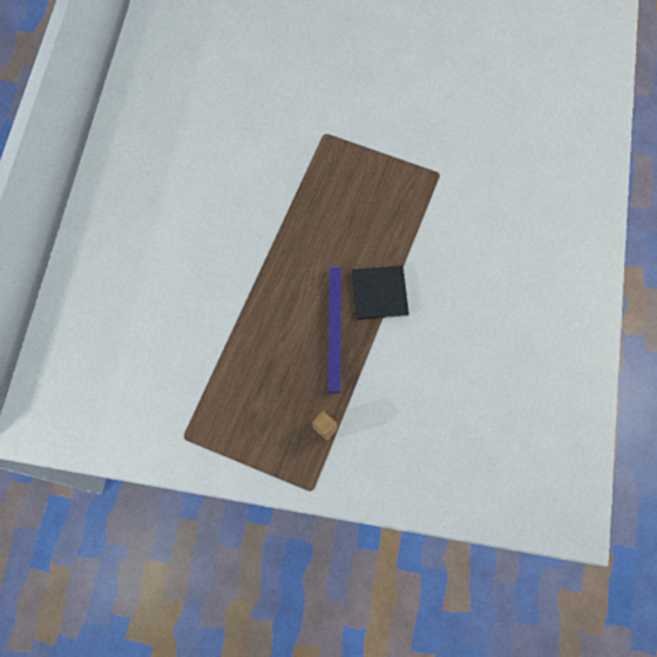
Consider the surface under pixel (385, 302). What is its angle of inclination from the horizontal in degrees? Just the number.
0

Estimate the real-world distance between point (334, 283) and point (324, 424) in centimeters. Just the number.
23.7

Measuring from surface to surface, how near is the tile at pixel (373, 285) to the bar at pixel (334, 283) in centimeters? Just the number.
1.8

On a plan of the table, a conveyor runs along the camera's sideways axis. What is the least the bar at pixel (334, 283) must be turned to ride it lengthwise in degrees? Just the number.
89

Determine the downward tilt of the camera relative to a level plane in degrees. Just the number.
72

